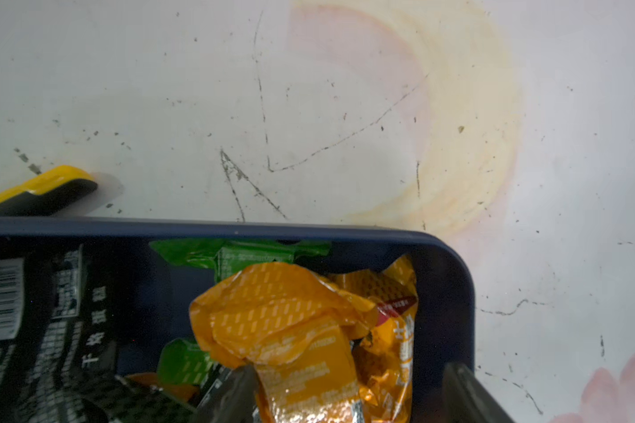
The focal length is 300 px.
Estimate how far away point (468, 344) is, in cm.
11.0
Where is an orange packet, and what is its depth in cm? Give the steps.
Location: (384, 350)
Edge pixels: (371, 270), (408, 421)
Span in pixels = sqrt((408 - 371)^2 + (421 - 270)^2) = 155 px
Actual span: about 7.0 cm
Distance = focal length * actual span / span in pixels = 300 * 7.0 / 155 = 13.5 cm
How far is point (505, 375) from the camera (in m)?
0.180
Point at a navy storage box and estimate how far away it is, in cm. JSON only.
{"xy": [449, 304], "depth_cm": 12.3}
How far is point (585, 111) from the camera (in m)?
0.193
